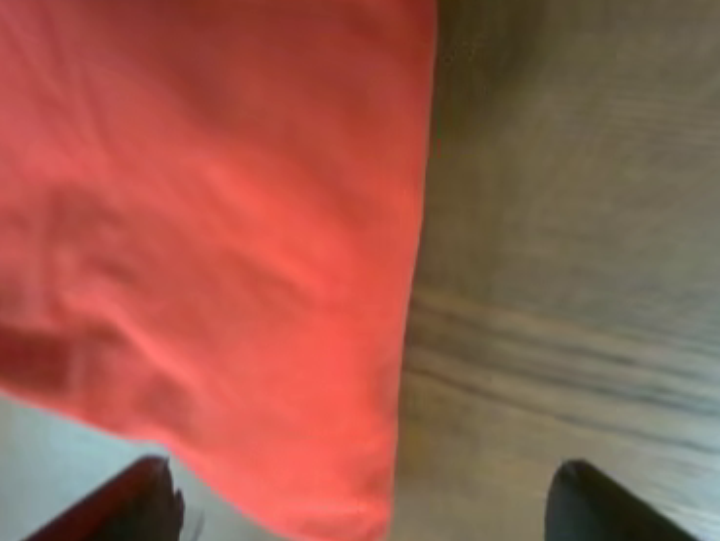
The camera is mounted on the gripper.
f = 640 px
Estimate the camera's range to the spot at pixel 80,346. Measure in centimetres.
Roughly 19.7 cm from the viewpoint.

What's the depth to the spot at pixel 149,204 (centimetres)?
It's roughly 17.0 cm from the lens.

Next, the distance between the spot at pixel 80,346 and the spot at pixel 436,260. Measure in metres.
Just about 0.114 m.

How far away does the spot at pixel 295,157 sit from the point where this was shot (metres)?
The depth is 0.149 m.

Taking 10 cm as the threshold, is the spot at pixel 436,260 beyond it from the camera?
yes

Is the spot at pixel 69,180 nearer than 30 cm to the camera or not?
yes

